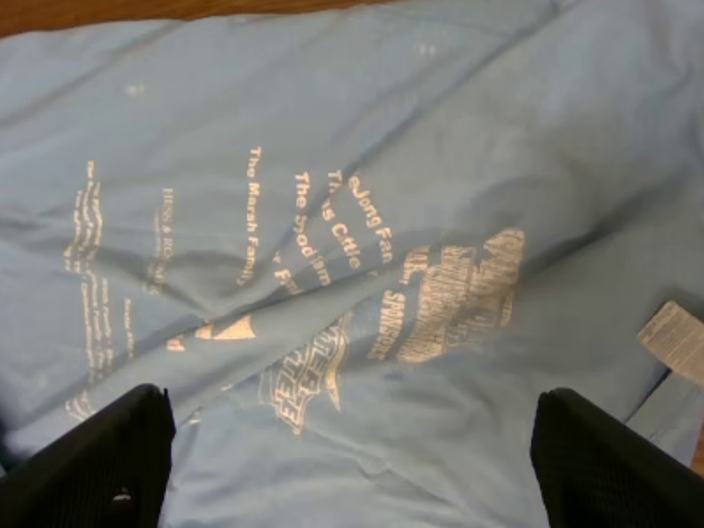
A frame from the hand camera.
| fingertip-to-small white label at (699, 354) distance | 240 mm |
